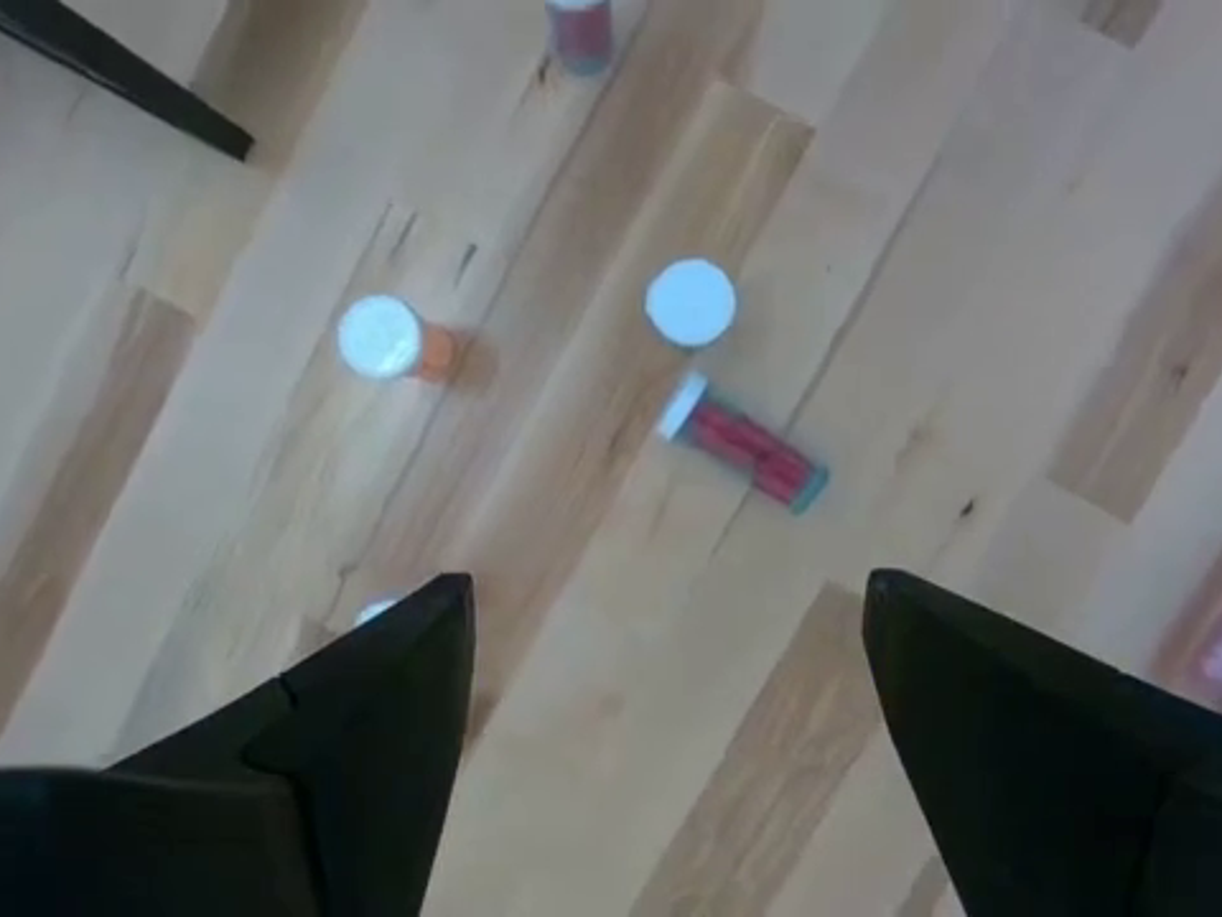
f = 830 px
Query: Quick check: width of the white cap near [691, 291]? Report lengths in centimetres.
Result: 2.6
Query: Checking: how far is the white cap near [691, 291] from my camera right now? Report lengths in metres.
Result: 0.254
